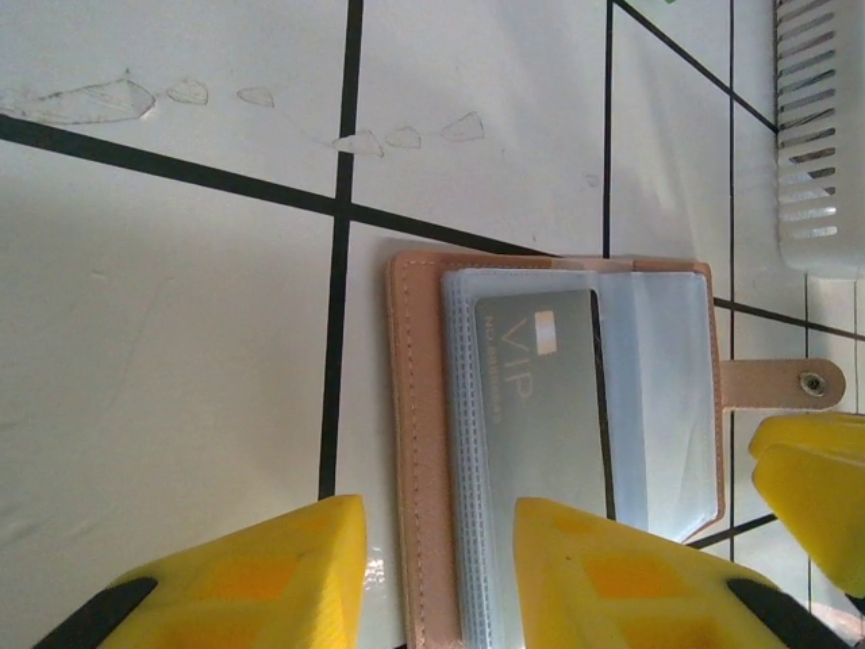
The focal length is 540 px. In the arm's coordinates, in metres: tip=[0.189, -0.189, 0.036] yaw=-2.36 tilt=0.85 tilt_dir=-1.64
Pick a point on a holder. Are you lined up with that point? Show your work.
Holder: at (416, 446)
Spot straight below the gripper: (350, 491)
Gap right in the picture ≈ 0.015 m
Gap up in the picture ≈ 0.009 m
Picture right, in the arm's axes = (cos(yaw), sin(yaw)) = (cos(-2.36), sin(-2.36)) = (-0.710, -0.704)
Picture up, in the arm's axes = (-sin(yaw), cos(yaw)) = (0.704, -0.710)
Move = gap right × picture right + gap up × picture up = 0.015 × (-0.710, -0.704) + 0.009 × (0.704, -0.710) = (-0.004, -0.017) m
New position = tip + move = (0.189, -0.189) + (-0.004, -0.017) = (0.185, -0.206) m
Length of the move = √((-0.004)² + (-0.017)²) = 0.017 m
Lined up (within 0.02 m)? 0.017 < 0.02, so yes
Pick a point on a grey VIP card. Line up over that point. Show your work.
Grey VIP card: at (541, 406)
Spot straight below the gripper: (350, 491)
Gap right in the picture ≈ 0.048 m
Gap up in the picture ≈ 0.017 m
Picture right, in the arm's axes = (cos(yaw), sin(yaw)) = (cos(-2.36), sin(-2.36)) = (-0.710, -0.704)
Picture up, in the arm's axes = (-sin(yaw), cos(yaw)) = (0.704, -0.710)
Move = gap right × picture right + gap up × picture up = 0.048 × (-0.710, -0.704) + 0.017 × (0.704, -0.710) = (-0.022, -0.046) m
New position = tip + move = (0.189, -0.189) + (-0.022, -0.046) = (0.167, -0.235) m
Length of the move = √((-0.022)² + (-0.046)²) = 0.051 m
Lined up before the move (within 0.02 m)? 0.051 ≥ 0.02, so no
